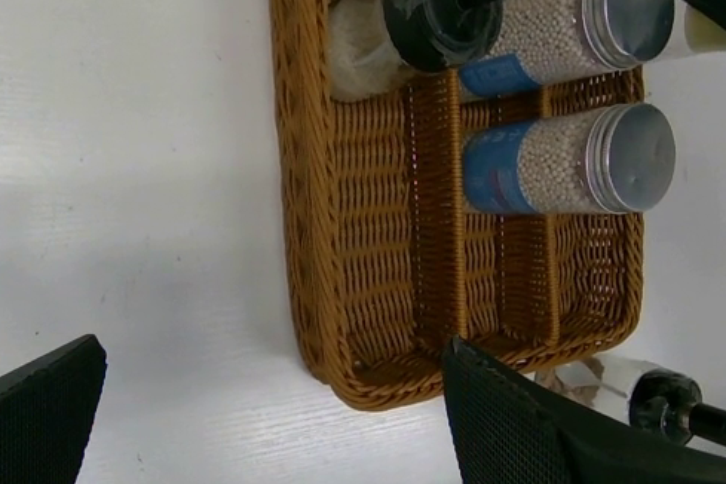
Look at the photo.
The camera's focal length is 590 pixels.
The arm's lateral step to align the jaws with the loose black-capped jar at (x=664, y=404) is 27.5 centimeters right.
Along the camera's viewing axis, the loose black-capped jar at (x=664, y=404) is 42.0 centimeters out.
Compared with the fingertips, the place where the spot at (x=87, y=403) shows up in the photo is lower.
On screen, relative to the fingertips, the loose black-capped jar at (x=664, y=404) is lower.
